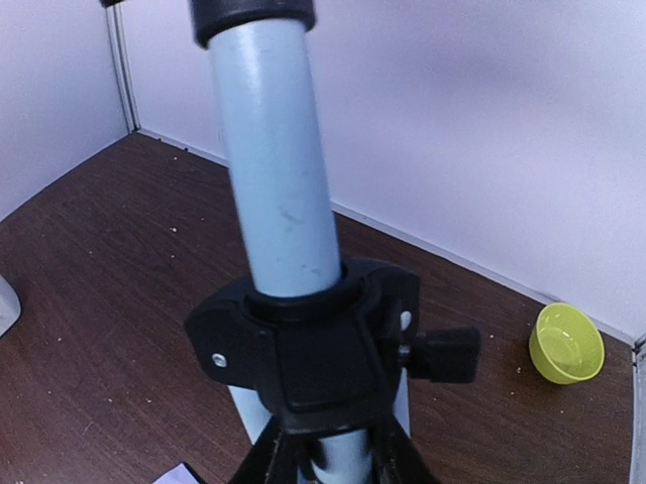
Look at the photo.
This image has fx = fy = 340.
**Give the depth of the black collar at (313, 343) relative to the camera.
(a) 3.9 cm (b) 9.6 cm (c) 6.1 cm**
(c)

**Report the depth value at the small green bowl at (565, 343).
(a) 37.4 cm (b) 19.2 cm (c) 9.9 cm (d) 72.7 cm**
(a)

**Can you measure the small green bowl at (565, 343) to the black collar at (313, 343)?
(a) 24.1 cm (b) 91.1 cm (c) 46.8 cm**
(c)

